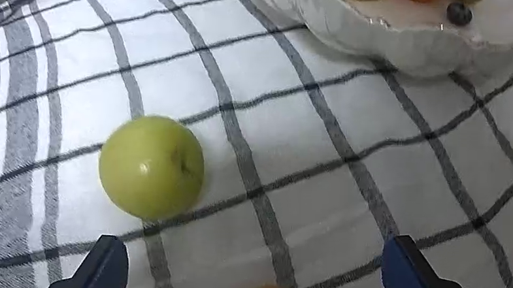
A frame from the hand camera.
Input: Suppose the green apple gets bumped leftward in the photo. Does that move it toward the centre?
Output: no
Input: Would panning the wrist camera slightly right bring the green apple nearer the image centre?
Output: no
